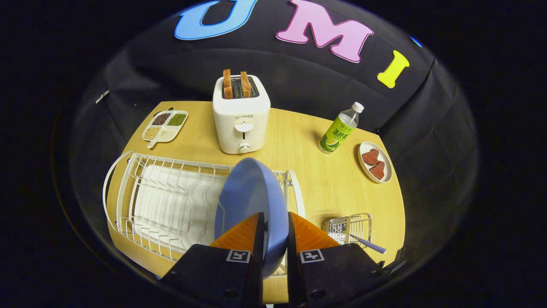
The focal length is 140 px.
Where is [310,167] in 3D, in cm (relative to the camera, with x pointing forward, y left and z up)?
(39.5, -9.6, -2.7)

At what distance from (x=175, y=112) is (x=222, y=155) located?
0.918ft

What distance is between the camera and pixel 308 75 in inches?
17.17

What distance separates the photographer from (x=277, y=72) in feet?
1.38

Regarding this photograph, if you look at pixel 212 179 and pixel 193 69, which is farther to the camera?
pixel 193 69

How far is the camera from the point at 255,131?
0.30m

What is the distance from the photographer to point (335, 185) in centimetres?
38.1

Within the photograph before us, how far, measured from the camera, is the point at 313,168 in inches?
15.66

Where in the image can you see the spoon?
(368, 244)

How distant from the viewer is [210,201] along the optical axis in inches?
10.54

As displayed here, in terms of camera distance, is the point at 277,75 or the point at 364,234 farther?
the point at 277,75

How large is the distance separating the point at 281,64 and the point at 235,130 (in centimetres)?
35.6

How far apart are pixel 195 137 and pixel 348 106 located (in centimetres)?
67.8

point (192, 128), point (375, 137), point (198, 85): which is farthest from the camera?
point (375, 137)

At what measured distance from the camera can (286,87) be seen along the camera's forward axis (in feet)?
1.60

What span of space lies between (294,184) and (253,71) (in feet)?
1.53

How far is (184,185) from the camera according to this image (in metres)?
0.27

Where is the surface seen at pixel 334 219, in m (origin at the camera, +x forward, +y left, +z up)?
(0.294, -0.140, -0.167)

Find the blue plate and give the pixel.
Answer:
[251,201]
